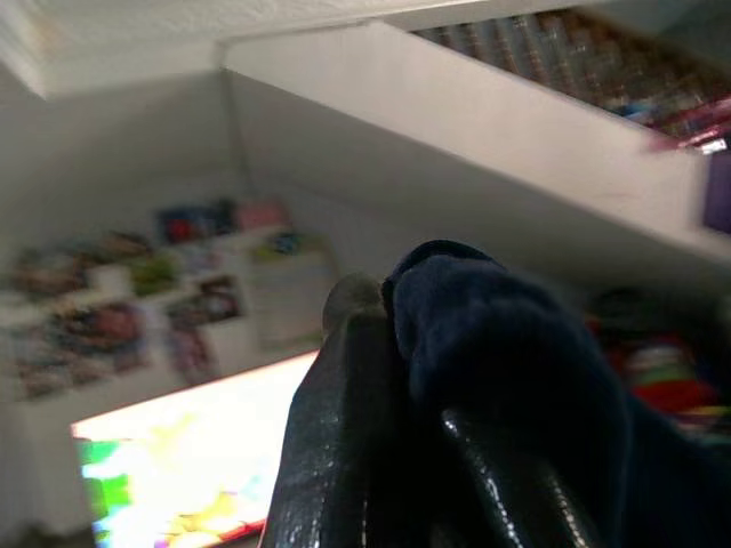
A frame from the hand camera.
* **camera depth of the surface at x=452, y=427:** 0.062 m
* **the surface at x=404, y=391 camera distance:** 0.067 m
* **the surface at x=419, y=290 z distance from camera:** 0.072 m
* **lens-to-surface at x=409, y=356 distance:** 0.071 m
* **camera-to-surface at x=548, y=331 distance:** 0.062 m
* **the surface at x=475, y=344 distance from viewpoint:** 0.062 m
